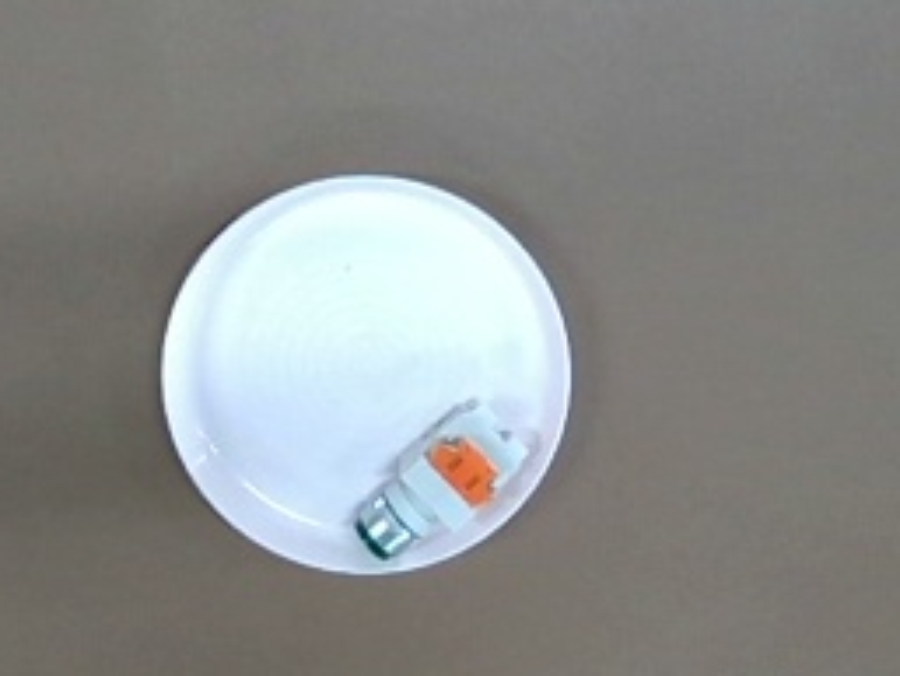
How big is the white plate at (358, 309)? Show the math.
Actual size ≈ 18.5 cm
Edge pixels: (162, 374), (569, 374)
Size in pixels = 569 - 162 = 407 px
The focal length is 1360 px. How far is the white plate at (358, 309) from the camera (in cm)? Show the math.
Distance = focal length · actual size / size in pixels = 1360 · 18.5 / 407 = 61.8 cm
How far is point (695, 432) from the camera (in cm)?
63.5
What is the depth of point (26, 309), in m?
0.626
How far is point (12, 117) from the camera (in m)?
0.613
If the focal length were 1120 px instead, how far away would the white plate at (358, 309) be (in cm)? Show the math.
Distance = focal length · actual size / size in pixels = 1120 · 18.5 / 407 = 50.9 cm
